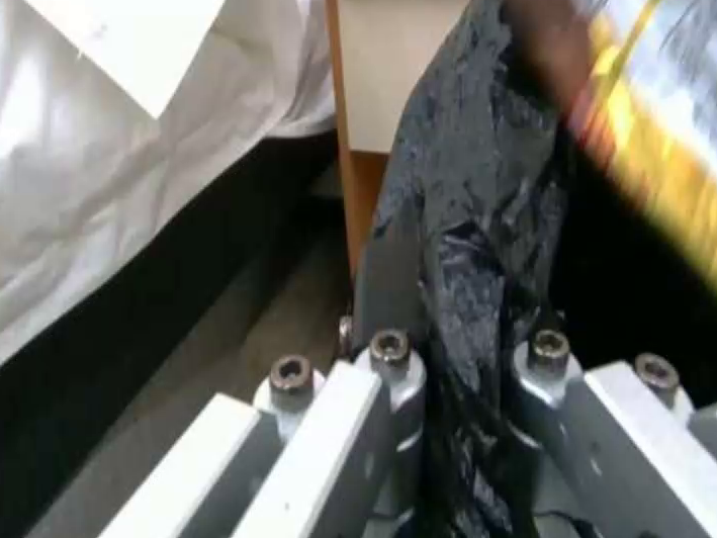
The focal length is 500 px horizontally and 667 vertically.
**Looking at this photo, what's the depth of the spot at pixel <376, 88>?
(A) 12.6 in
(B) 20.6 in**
B

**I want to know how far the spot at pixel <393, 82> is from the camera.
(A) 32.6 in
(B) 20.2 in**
B

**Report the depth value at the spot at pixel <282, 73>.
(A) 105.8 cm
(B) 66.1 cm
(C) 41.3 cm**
C

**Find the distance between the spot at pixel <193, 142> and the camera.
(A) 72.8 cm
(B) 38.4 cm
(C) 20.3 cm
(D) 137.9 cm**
B

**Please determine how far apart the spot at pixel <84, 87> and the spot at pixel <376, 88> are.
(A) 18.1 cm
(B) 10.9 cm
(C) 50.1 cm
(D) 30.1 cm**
D

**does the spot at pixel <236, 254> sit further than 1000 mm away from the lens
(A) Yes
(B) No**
B

